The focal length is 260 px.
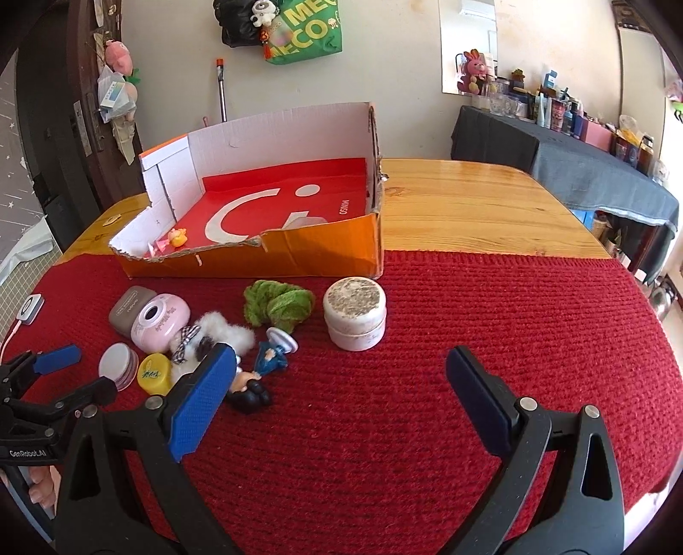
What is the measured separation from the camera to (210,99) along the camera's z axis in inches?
40.29

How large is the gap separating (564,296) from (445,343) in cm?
12.4

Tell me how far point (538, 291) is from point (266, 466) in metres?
0.222

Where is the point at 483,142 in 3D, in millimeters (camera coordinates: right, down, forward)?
(556, -503, 821)

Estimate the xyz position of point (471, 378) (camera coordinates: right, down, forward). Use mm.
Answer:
(47, 38, 80)

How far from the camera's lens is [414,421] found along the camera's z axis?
0.115 m

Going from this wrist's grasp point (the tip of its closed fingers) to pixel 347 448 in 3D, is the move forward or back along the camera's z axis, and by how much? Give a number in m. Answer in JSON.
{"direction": "back", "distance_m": 0.022}

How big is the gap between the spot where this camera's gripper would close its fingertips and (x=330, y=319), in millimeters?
17

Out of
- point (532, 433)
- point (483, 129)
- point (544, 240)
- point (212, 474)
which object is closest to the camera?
point (532, 433)

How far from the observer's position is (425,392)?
4.95 inches

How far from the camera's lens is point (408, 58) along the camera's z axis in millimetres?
865

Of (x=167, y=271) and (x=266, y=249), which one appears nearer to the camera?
(x=266, y=249)

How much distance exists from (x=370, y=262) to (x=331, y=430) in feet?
0.373

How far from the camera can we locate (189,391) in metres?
0.070

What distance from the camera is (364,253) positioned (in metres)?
0.179

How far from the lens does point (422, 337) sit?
0.153m

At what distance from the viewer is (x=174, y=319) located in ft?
0.510

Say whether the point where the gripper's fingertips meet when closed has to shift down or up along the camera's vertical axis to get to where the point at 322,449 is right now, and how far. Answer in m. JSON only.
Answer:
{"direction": "down", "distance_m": 0.051}

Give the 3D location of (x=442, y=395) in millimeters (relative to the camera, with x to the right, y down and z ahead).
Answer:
(55, 66, 123)

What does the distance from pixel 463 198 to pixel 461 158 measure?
0.951 m

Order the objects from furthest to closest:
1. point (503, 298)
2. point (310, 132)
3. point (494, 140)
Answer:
point (494, 140) > point (310, 132) > point (503, 298)

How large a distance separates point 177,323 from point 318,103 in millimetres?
1221

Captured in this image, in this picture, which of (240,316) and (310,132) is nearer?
(240,316)

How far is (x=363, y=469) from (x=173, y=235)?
0.273 metres

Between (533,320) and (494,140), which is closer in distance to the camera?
(533,320)

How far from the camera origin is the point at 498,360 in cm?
13.2

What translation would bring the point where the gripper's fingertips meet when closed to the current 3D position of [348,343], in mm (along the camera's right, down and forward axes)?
(4, 4, 16)
